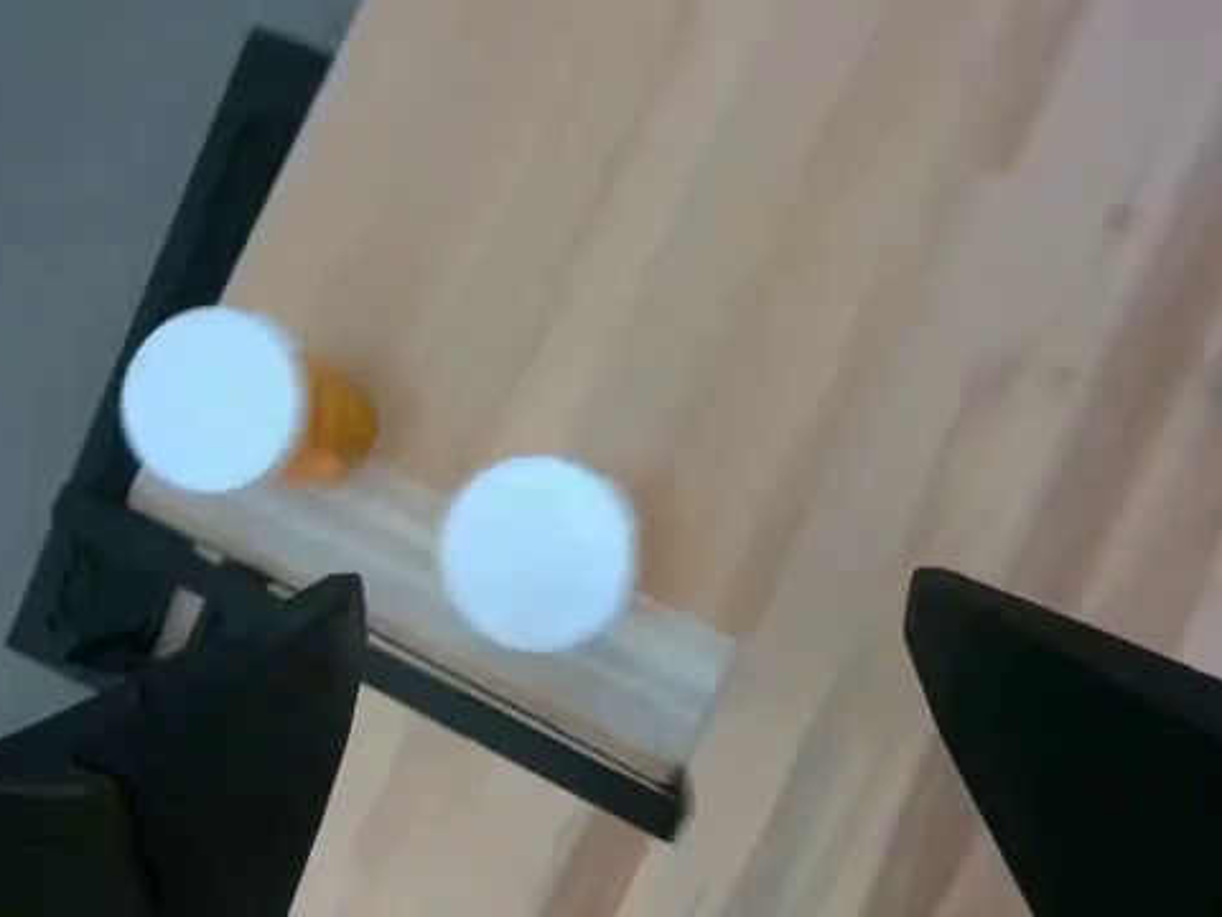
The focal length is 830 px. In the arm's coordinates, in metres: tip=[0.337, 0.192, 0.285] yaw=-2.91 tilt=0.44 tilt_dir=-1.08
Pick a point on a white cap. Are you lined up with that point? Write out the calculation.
White cap: pixel (538, 533)
Going straight down, the gripper lands at: (653, 566)
Error right in the picture ≈ -0.024 m
Error up in the picture ≈ 0.010 m
Picture right, in the arm's axes = (cos(yaw), sin(yaw)) = (cos(-2.91), sin(-2.91)) = (-0.973, -0.230)
Picture up, in the arm's axes = (-sin(yaw), cos(yaw)) = (0.230, -0.973)
Move = error right × picture right + error up × picture up = -0.024 × (-0.973, -0.230) + 0.010 × (0.230, -0.973) = (0.026, -0.004) m
Target = tip + move = (0.337, 0.192) + (0.026, -0.004) = (0.363, 0.188) m
Length of the move = √(0.026² + (-0.004)²) = 0.026 m
Lined up (within 0.02 m)? 0.026 ≥ 0.02, so no
